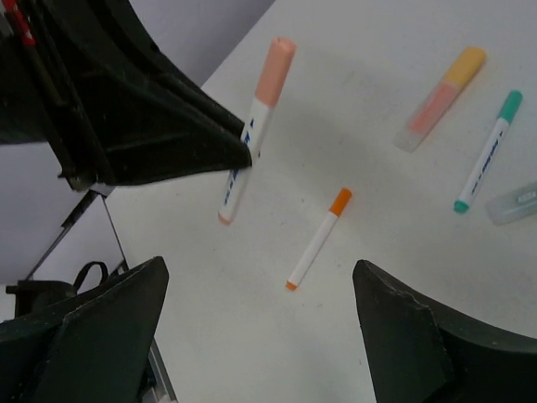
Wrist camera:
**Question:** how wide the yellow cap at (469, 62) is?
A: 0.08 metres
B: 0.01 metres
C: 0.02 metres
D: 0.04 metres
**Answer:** C

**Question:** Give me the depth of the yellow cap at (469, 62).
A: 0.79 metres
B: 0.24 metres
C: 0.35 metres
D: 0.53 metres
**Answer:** C

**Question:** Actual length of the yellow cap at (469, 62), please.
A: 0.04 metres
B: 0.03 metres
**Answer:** A

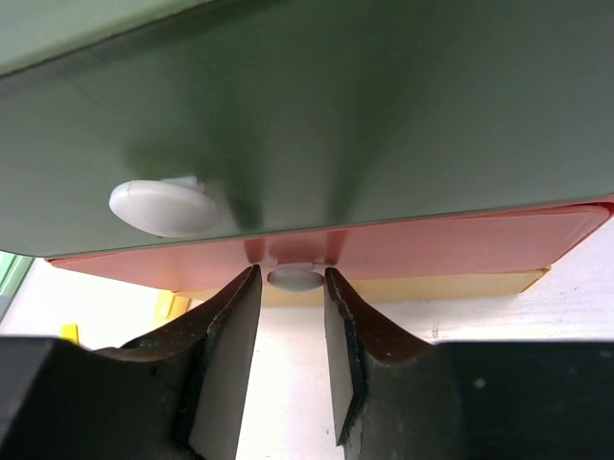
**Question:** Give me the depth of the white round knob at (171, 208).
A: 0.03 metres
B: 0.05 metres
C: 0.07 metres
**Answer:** C

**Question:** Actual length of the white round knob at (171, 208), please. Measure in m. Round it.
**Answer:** 0.02 metres

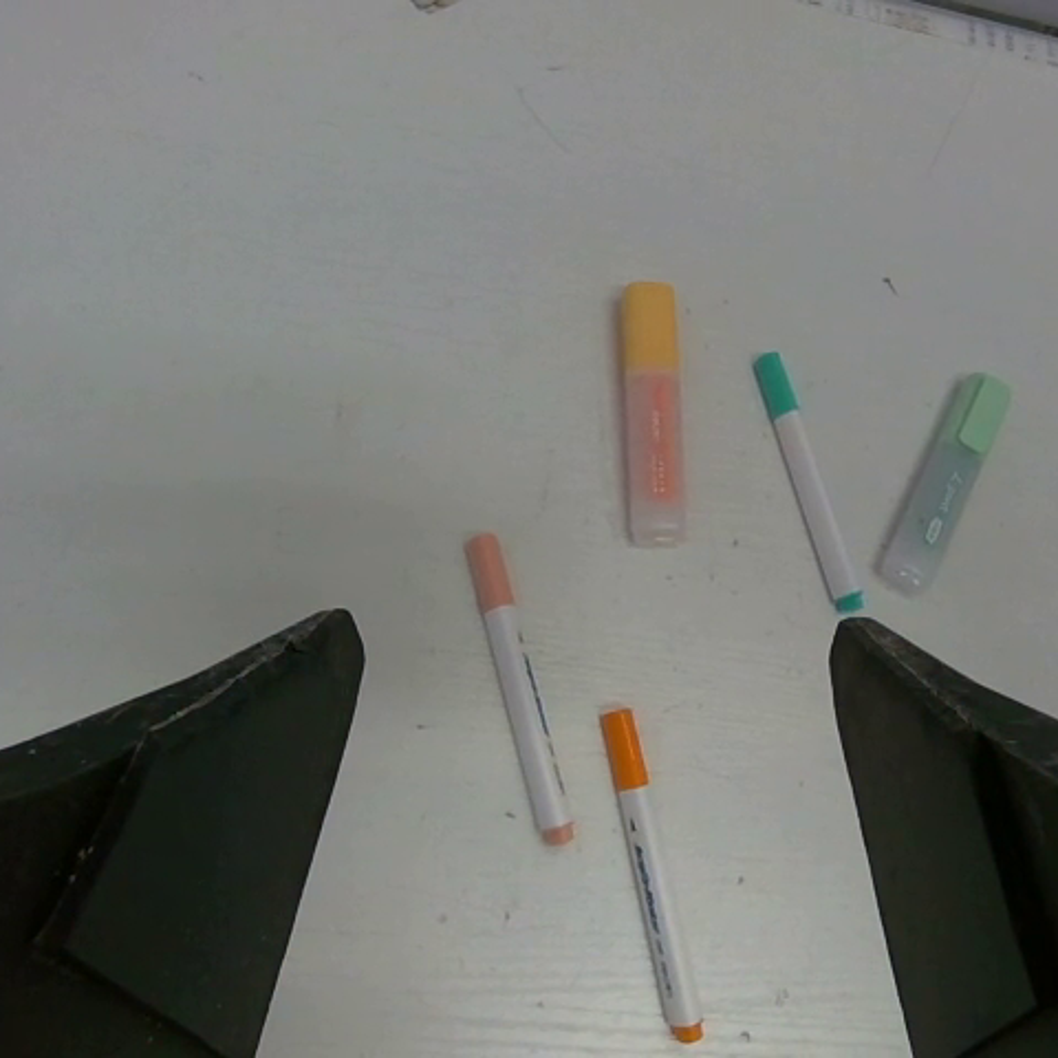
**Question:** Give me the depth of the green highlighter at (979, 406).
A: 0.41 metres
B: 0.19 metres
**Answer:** A

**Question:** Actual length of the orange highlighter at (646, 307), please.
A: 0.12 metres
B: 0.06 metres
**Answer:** A

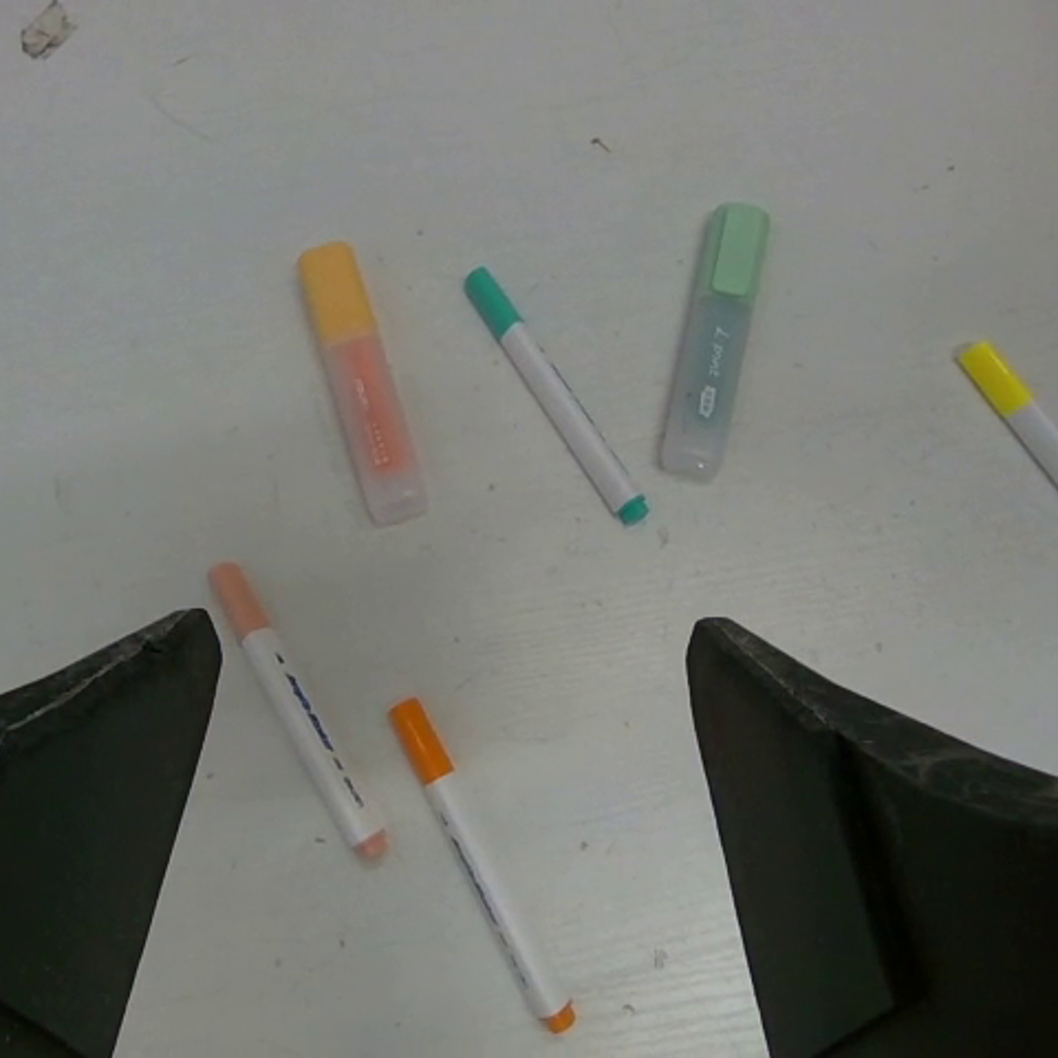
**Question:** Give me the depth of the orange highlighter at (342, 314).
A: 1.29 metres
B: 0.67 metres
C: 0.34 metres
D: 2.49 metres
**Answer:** C

